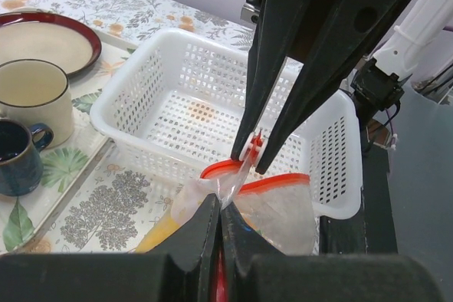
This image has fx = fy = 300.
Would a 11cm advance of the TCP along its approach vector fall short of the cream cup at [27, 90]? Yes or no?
Yes.
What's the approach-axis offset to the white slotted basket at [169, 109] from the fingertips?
Approx. 33.5cm.
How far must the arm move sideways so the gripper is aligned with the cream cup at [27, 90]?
24.8cm to the left.
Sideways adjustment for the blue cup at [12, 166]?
22.3cm to the left.
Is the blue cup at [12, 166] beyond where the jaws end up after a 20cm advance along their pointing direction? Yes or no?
No.
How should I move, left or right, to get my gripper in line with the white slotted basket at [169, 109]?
Left.
